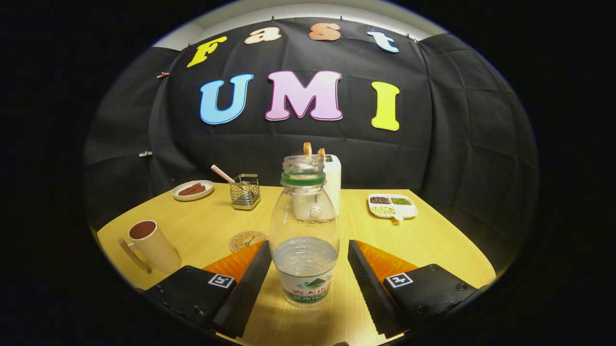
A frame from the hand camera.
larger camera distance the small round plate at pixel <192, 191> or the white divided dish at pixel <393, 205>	small round plate
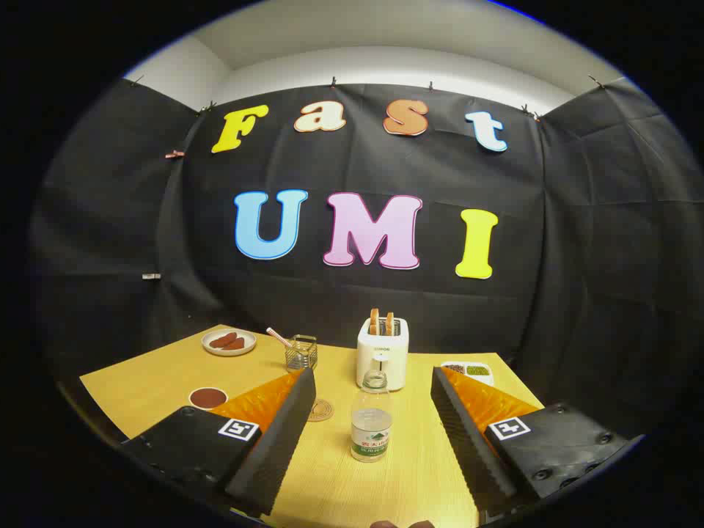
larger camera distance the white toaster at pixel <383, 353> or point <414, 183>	point <414, 183>
